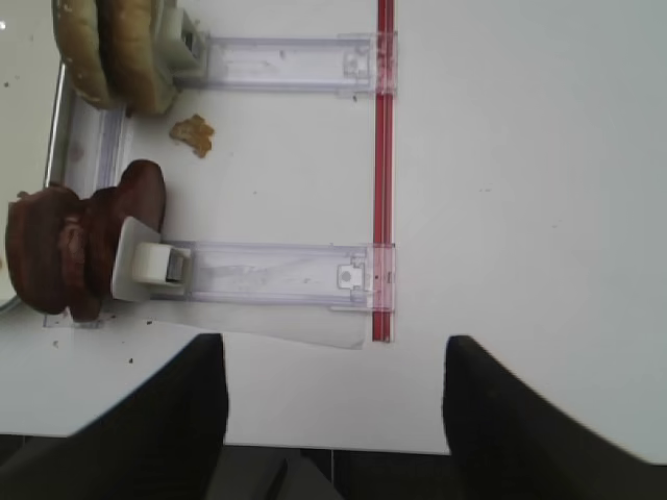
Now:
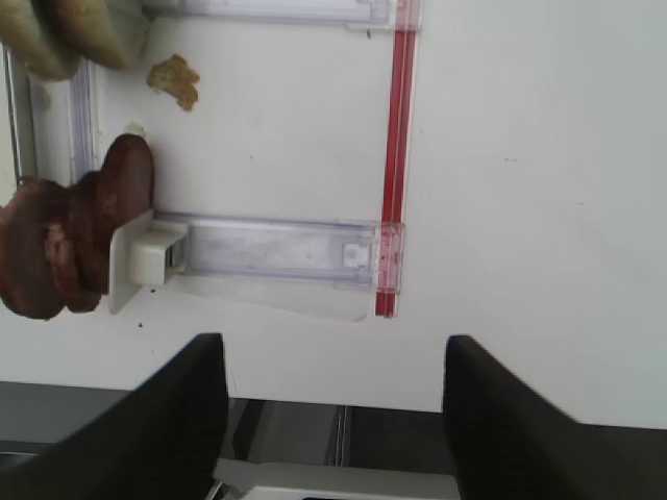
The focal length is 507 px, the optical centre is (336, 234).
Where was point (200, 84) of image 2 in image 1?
[214, 137]
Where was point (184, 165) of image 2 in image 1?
[194, 201]
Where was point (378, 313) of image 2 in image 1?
[375, 338]
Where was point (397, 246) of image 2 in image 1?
[389, 265]
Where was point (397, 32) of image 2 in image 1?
[378, 96]
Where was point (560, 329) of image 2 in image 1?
[558, 350]
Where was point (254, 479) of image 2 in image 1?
out of view
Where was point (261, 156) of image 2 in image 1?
[262, 191]
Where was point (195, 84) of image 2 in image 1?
[210, 137]
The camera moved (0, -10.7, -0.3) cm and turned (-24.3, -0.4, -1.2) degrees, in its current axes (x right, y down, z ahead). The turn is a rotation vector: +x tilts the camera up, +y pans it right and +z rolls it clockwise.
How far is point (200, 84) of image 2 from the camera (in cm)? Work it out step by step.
In image 1: (214, 137)
Lens distortion: small
Corrected for the turn = (214, 137) rotated by (24.3, 0.4, 1.2) degrees = (199, -126)
Disparity in y = -126 - 84 = -210 px
Pixels from centre = -126 - 234 = -360 px
Depth = (focal length · move down - pixels from centre · move ahead) / disparity = (507 · (-10.7) - (-360) · (-0.3)) / (-210) = (-5424.9 - 108) / (-210) = -5532.9 / (-210) = 26.3 cm
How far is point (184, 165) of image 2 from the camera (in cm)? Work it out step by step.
In image 1: (194, 201)
Lens distortion: small
Corrected for the turn = (194, 201) rotated by (24.3, 0.4, 1.2) degrees = (183, -39)
Disparity in y = -39 - 165 = -204 px
Pixels from centre = -39 - 234 = -273 px
Depth = (focal length · move down - pixels from centre · move ahead) / disparity = (507 · (-10.7) - (-273) · (-0.3)) / (-204) = (-5424.9 - 81.9) / (-204) = -5506.8 / (-204) = 27.0 cm
